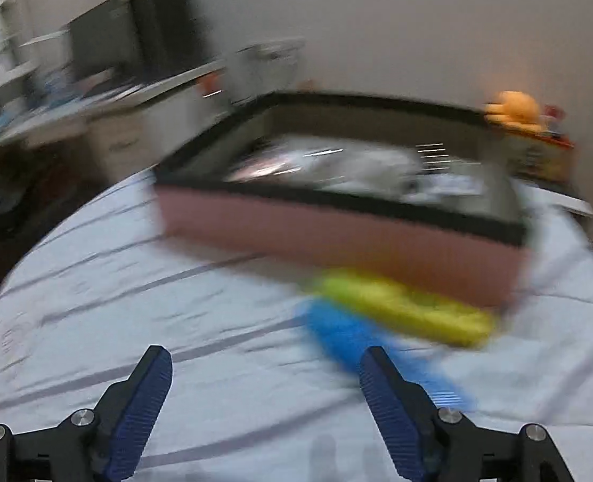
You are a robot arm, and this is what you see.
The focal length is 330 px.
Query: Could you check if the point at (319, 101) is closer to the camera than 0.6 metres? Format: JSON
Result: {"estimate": true}
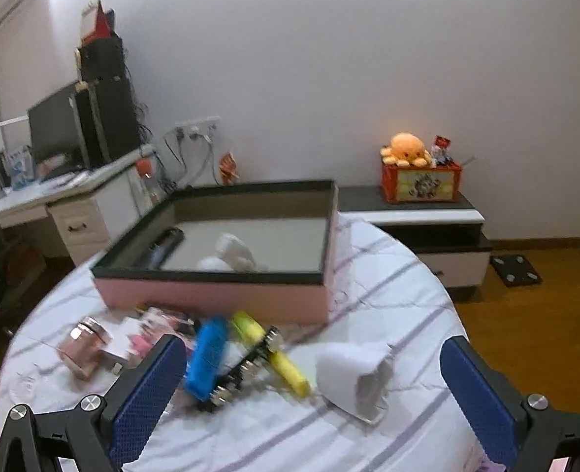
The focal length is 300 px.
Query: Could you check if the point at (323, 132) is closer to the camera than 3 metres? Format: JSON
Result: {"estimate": true}
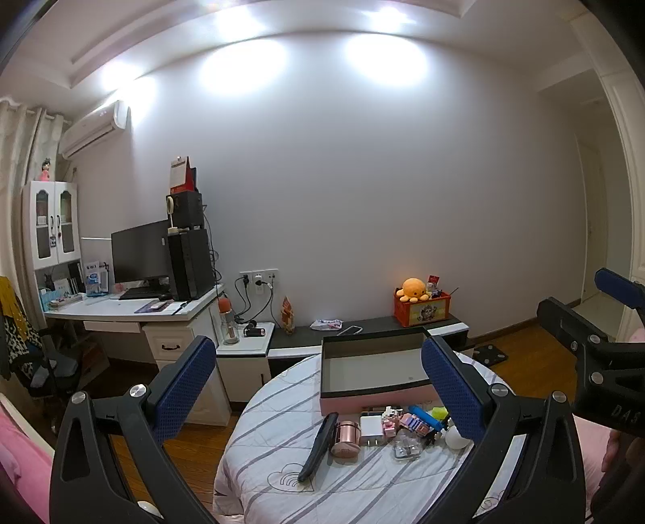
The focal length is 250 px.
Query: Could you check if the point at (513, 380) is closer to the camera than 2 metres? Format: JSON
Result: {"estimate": true}
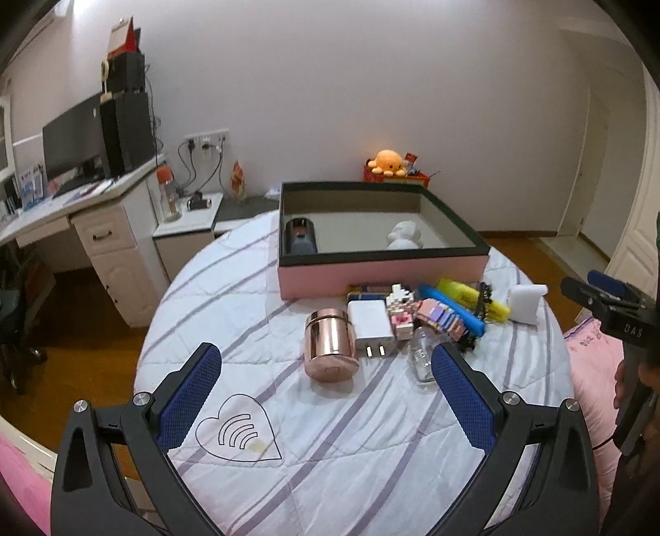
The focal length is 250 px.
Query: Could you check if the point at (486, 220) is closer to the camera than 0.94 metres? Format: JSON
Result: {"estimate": false}
